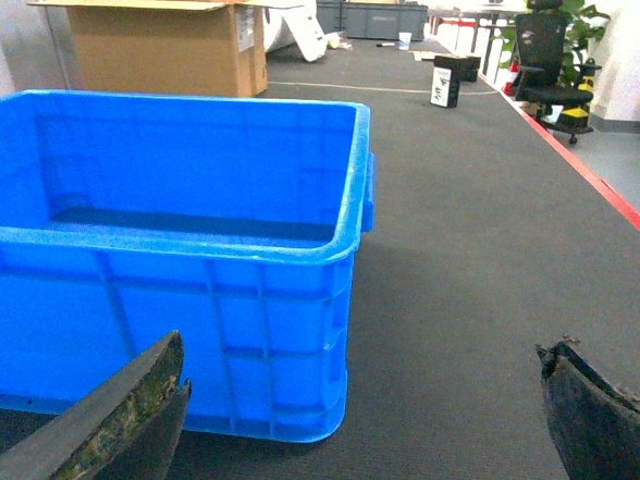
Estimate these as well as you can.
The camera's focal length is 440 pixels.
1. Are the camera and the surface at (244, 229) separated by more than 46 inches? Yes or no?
no
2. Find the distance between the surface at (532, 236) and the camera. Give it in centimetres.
60.2 centimetres
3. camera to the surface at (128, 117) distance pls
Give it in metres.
0.526 metres
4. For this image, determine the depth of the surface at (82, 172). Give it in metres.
0.573 metres
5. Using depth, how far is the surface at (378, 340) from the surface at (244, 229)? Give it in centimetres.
24.3 centimetres
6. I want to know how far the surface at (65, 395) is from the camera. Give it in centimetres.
31.8 centimetres
